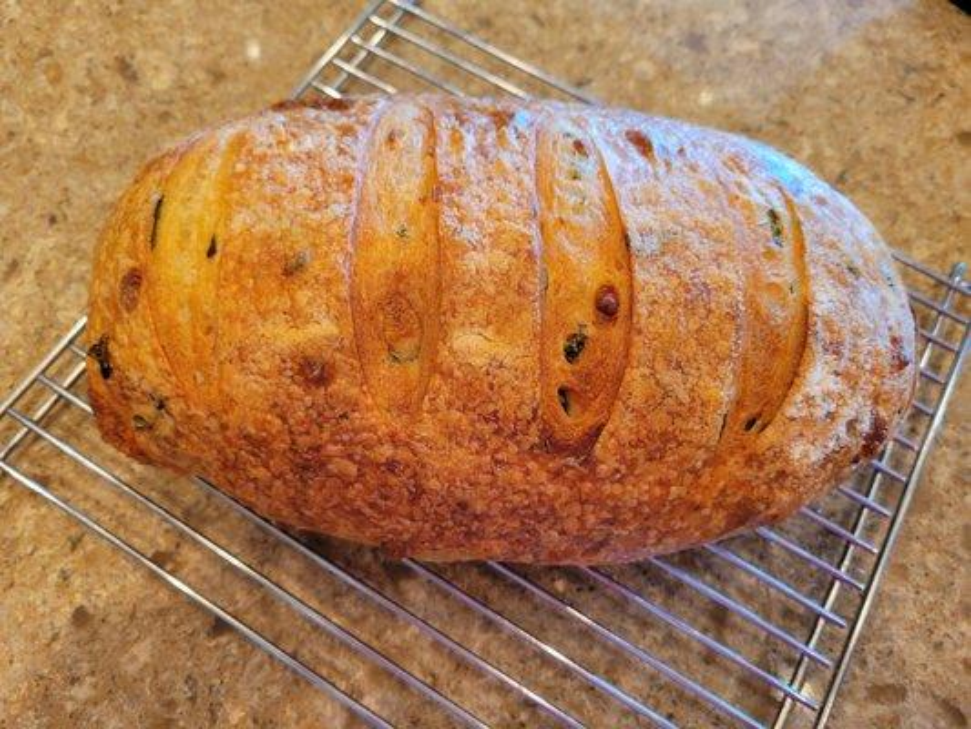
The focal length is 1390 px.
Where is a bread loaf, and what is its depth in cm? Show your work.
Position in the image: (496, 328)
Edges: (95, 299), (911, 350)
Size in the image = sqrt((911 - 95)**2 + (350 - 299)**2) = 818 px
Physical size ~ 26.5 cm
Depth = focal length * physical size / size in the image = 1390 * 26.5 / 818 = 45.0 cm
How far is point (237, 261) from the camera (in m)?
0.443
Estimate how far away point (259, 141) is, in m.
0.460
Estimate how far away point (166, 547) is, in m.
0.519
